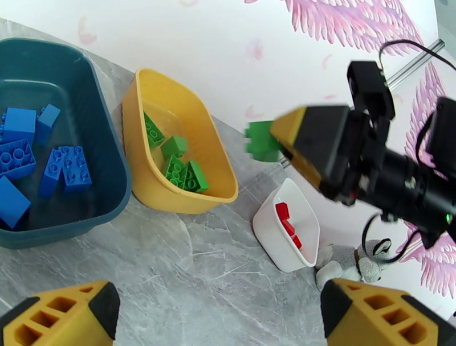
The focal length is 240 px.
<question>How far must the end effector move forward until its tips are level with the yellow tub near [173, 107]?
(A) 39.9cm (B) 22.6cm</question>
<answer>A</answer>
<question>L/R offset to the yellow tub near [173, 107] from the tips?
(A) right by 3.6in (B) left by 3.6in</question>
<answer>B</answer>
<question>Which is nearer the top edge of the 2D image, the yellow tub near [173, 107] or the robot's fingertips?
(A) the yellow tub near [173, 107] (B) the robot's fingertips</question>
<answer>A</answer>
